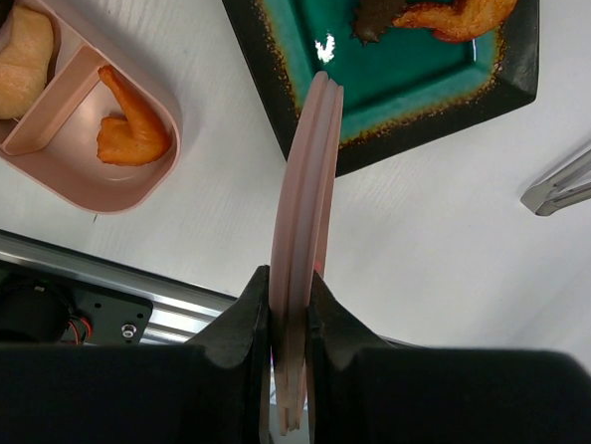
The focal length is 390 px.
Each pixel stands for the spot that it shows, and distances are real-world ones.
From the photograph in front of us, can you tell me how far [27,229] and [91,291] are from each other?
77 mm

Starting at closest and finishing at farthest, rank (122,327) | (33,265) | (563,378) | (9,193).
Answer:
(563,378) → (9,193) → (33,265) → (122,327)

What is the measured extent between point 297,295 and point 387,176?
0.270 m

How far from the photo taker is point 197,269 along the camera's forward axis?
1.236 feet

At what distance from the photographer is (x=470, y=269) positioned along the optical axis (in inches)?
17.08

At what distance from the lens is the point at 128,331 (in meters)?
0.395

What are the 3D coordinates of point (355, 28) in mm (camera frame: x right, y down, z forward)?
(40, -128, 258)

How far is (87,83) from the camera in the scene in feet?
0.880

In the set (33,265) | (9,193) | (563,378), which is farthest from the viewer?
(33,265)

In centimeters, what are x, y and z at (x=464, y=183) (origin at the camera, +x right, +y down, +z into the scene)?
(16.3, -3.7, 37.3)

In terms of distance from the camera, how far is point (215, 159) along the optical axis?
1.059ft

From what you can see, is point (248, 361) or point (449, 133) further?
point (449, 133)

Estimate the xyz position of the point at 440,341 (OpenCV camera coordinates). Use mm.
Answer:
(186, 154, 492)

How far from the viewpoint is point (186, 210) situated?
13.50 inches

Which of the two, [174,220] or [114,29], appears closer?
[114,29]

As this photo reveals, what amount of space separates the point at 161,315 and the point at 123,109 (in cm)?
21.7

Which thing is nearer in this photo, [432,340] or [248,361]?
[248,361]

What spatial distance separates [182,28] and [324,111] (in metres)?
0.209

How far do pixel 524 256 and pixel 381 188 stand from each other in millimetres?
209

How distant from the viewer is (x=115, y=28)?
0.865 ft

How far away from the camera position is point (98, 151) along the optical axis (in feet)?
0.925

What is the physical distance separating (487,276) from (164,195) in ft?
1.186

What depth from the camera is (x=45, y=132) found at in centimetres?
28.0
